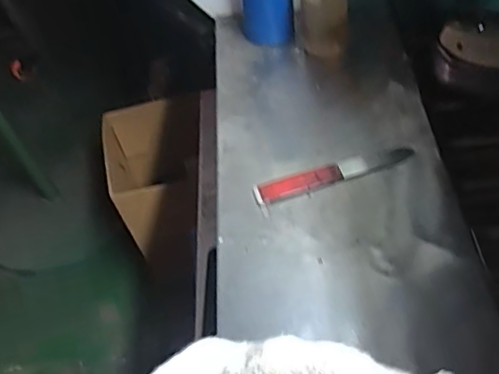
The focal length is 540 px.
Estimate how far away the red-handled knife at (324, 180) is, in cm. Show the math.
Edges: (254, 197), (413, 149)
True size across the view ≈ 16.6 cm
Size in pixels = √((413 − 254)² + (197 − 149)²) = 166 px
Distance = focal length × true size / size in pixels = 540 × 16.6 / 166 = 54.0 cm
